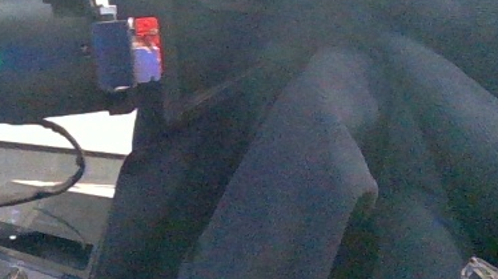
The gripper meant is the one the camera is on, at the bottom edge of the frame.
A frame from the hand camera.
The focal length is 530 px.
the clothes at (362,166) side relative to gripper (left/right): right
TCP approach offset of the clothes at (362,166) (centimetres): 5
